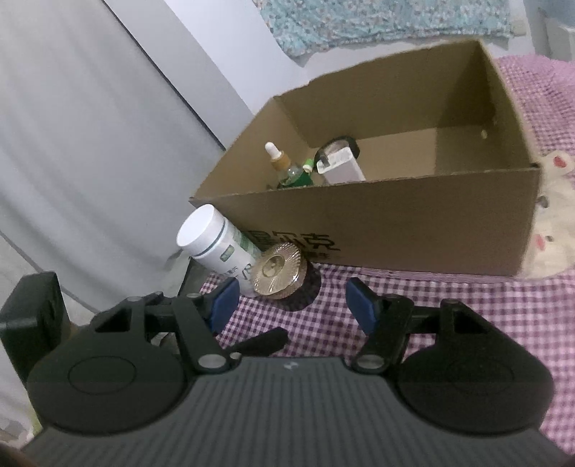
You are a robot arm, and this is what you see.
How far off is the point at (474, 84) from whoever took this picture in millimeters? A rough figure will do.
225
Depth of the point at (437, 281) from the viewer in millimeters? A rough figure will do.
206
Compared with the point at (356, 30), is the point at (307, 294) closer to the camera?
Yes
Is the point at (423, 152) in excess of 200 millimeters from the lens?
Yes
